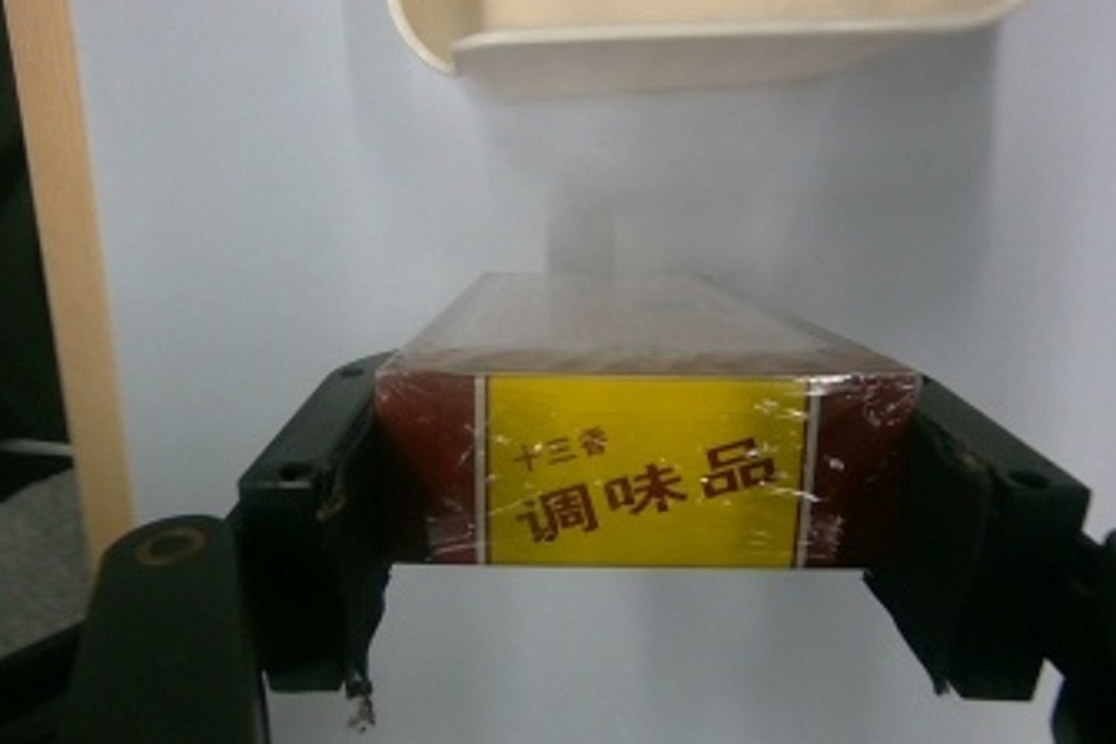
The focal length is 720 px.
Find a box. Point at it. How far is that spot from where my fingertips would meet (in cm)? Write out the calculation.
Where the fingertips would meet: pixel (607, 413), depth ≈ 11.2 cm
Box: pixel (632, 423), depth ≈ 7.0 cm
Forward = object depth - fingertip depth = 7.0 - 11.2 = -4.2 cm
Right of the fingertips ≈ -0.1 cm
Down from the fingertips ≈ -0.2 cm
Total distance = sqrt(forward^2 + right^2 + down^2) = sqrt((-4.2)^2 + (-0.1)^2 + (-0.2)^2) = 4.2 cm
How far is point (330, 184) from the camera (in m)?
0.240
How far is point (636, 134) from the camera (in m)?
0.234
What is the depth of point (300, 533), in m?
0.061
